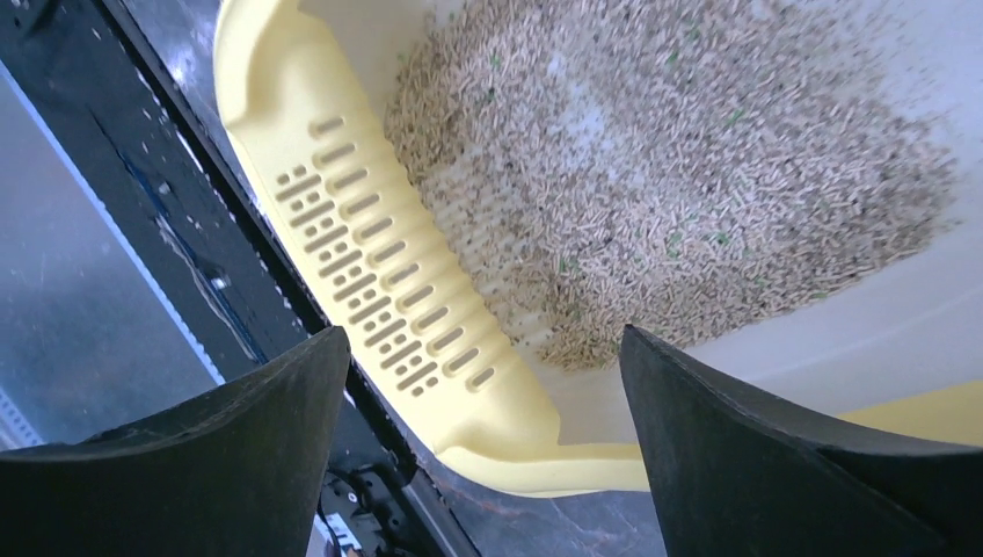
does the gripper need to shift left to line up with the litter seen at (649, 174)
No.
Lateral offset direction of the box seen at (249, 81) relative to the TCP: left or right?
Left.
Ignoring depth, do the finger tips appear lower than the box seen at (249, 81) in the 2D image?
Yes.
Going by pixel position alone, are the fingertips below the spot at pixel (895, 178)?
Yes.
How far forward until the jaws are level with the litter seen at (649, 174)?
124 millimeters.
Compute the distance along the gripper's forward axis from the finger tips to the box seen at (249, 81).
111 millimeters.
